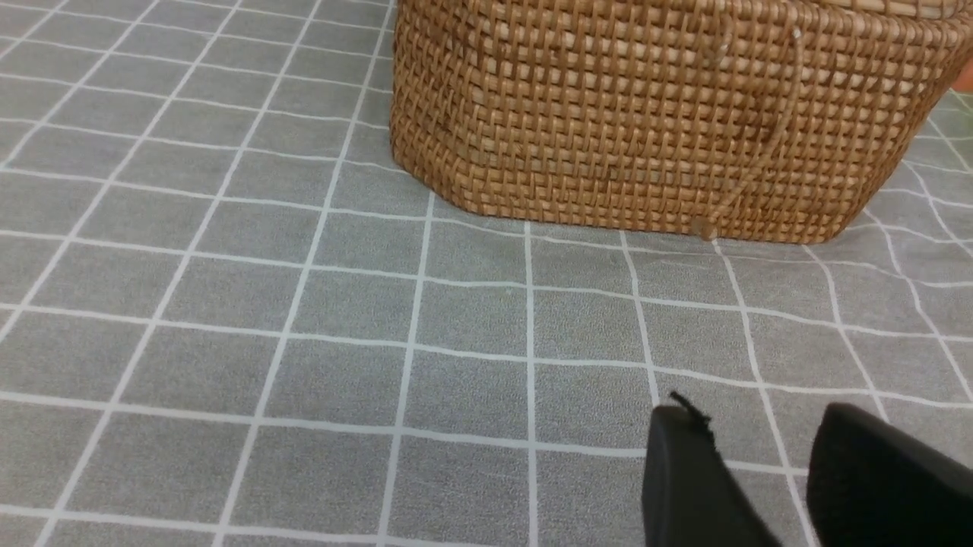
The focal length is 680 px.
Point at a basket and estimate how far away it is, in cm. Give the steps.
Pixel: (654, 129)
Opposite edges: (389, 121), (923, 121)
Apparent size = 923 - 389 = 534 px
True size ≈ 24.9 cm
Depth = focal length * true size / apparent size = 680 * 24.9 / 534 = 31.7 cm
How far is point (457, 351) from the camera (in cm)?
27.0
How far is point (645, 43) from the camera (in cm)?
27.8
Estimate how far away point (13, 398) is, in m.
0.228
